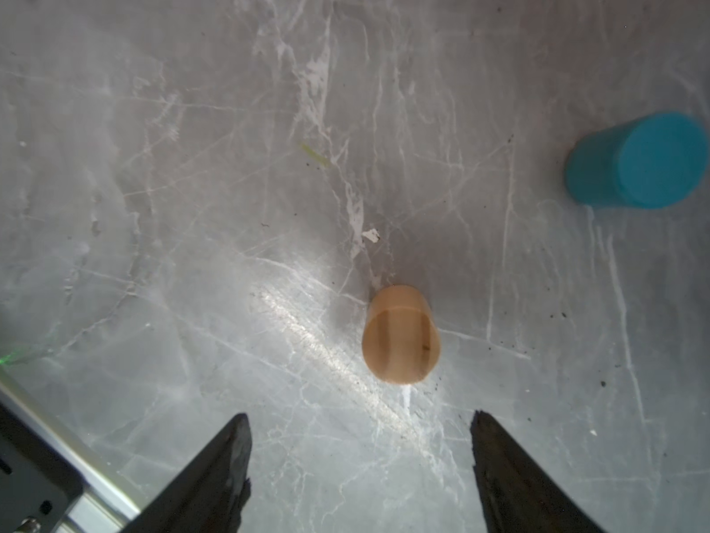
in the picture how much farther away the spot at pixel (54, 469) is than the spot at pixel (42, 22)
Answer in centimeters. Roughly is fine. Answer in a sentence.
The gap is 4 cm.

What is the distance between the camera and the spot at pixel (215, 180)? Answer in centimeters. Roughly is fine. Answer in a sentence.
The spot at pixel (215, 180) sits about 14 cm away.

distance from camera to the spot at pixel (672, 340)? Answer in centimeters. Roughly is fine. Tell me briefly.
13 cm, roughly.

